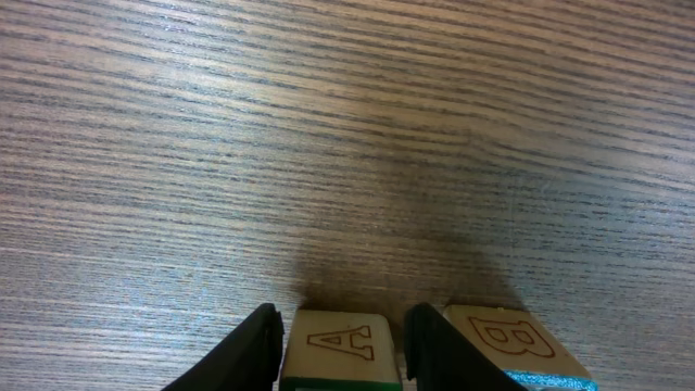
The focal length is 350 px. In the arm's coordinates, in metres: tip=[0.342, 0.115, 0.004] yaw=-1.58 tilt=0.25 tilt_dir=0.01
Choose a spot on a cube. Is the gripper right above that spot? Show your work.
Cube: at (339, 354)
Where the gripper would land: (344, 321)
Offset right in the picture: about -0.001 m
Offset up in the picture: about -0.004 m
Picture right, in the arm's axes = (cos(yaw), sin(yaw)) = (cos(-1.58), sin(-1.58)) = (-0.009, -1.000)
Picture up, in the arm's axes = (-sin(yaw), cos(yaw)) = (1.000, -0.009)
Move = offset right * picture right + offset up * picture up = -0.001 * (-0.009, -1.000) + (-0.004) * (1.000, -0.009) = (-0.004, 0.001) m
New position = tip + move = (0.342, 0.115) + (-0.004, 0.001) = (0.338, 0.116) m
Distance to move = sqrt((-0.004)^2 + 0.001^2) = 0.004 m
Lined up (within 0.02 m)? 0.004 < 0.02, so yes
